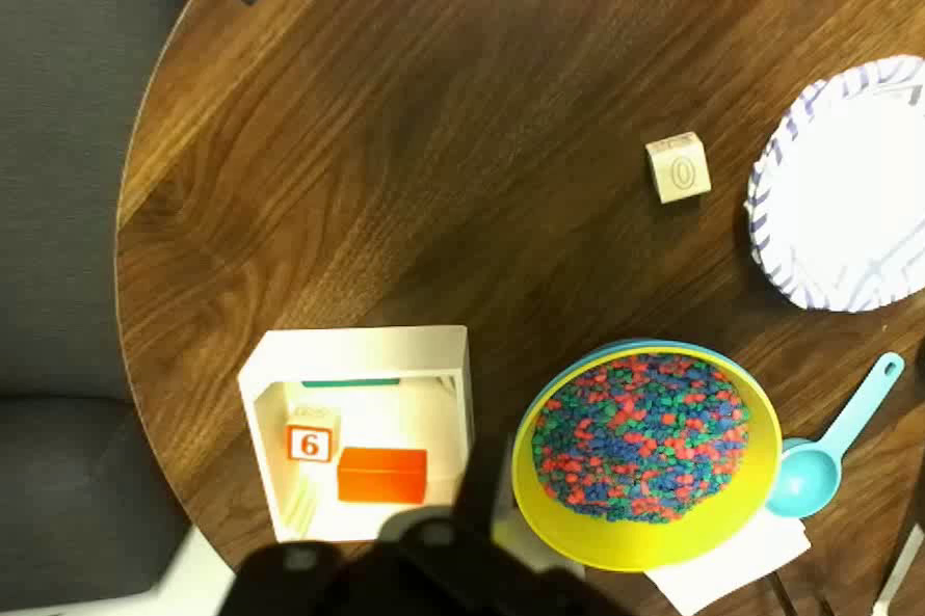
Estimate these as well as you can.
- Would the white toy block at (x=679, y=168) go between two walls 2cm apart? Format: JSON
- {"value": false}
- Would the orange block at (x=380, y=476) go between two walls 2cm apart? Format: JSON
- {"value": false}
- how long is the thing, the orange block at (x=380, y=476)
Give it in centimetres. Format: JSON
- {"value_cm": 6.1}
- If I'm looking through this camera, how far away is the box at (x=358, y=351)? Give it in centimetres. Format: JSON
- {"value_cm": 48.4}
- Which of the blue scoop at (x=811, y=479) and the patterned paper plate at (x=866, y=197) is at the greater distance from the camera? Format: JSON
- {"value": "blue scoop"}
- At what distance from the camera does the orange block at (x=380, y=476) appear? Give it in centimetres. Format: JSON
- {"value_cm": 53.4}
